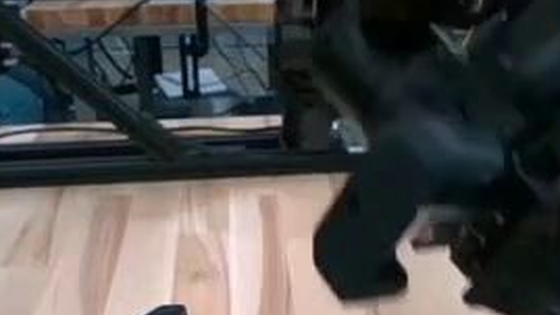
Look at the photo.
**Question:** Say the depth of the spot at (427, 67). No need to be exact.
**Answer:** Relative to the camera, the spot at (427, 67) sits at a depth of 270 mm.

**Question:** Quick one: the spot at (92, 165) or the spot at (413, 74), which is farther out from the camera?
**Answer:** Between the spot at (413, 74) and the spot at (92, 165), the greater distance from the camera belongs to the spot at (92, 165).

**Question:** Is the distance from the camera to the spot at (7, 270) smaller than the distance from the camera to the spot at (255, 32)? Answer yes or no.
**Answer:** Yes.

